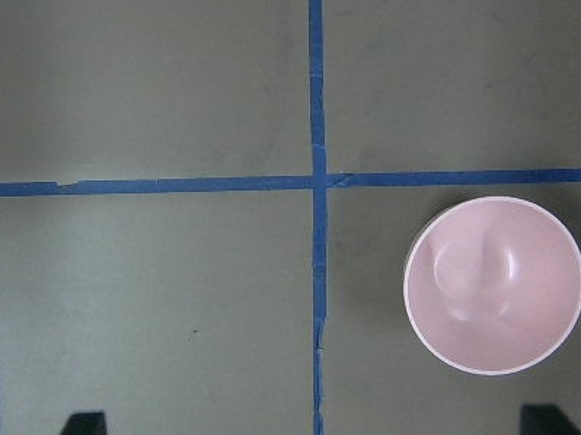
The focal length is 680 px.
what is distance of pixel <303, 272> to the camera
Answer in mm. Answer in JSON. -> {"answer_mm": 502}
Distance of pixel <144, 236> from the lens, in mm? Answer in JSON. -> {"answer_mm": 490}
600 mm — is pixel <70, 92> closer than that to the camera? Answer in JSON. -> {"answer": true}
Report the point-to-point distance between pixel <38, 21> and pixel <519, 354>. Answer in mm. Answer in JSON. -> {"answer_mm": 409}
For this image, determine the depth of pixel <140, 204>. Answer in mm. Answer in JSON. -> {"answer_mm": 486}
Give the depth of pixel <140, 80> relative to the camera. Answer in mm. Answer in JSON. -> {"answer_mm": 472}
